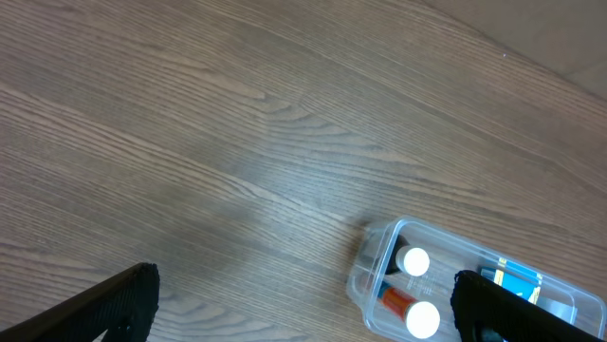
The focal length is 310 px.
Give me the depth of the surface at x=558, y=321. The camera is 6.4 centimeters from the surface at x=558, y=321.
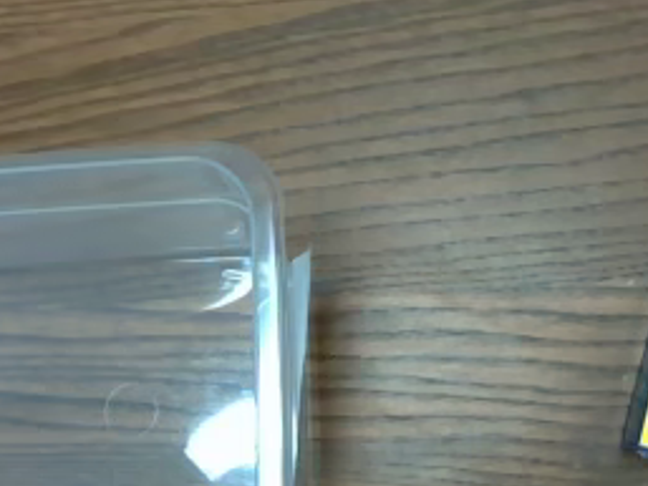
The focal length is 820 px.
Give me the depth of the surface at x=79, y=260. The camera is 32.4 centimeters from the surface at x=79, y=260.
